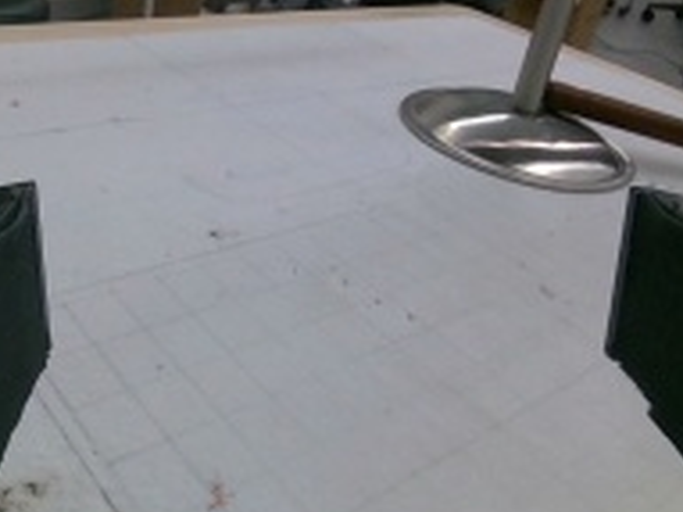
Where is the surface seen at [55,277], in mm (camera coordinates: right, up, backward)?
(-107, -8, -282)

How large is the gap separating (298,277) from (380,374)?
0.060m

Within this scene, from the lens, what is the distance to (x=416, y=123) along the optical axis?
0.482 meters

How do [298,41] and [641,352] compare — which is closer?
[641,352]

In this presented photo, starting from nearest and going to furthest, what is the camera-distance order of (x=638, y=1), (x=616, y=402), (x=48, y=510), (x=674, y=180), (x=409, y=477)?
(x=48, y=510) → (x=409, y=477) → (x=616, y=402) → (x=674, y=180) → (x=638, y=1)

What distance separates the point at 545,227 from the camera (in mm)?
406

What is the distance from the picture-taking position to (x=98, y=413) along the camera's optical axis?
0.759 ft

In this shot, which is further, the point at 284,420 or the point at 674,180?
the point at 674,180

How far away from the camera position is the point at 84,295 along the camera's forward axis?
27.6 centimetres

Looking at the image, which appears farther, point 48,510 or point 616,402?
point 616,402

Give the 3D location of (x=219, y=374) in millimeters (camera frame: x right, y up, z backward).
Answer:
(-41, -39, -259)

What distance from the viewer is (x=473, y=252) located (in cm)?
36.8

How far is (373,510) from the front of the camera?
22.8 centimetres

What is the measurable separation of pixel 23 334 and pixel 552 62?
44.6 centimetres

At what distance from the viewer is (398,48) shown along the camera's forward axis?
2.075 feet

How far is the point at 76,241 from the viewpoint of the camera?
30.4cm

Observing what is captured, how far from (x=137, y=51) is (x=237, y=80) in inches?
2.86

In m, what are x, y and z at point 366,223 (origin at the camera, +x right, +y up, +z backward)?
(0.011, 0.016, -0.367)

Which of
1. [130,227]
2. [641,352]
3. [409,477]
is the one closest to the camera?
[641,352]

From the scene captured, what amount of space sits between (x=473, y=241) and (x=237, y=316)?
0.453 feet

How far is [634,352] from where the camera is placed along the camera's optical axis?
0.355ft

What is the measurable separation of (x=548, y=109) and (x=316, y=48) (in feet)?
0.591

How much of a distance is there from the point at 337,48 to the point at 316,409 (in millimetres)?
402
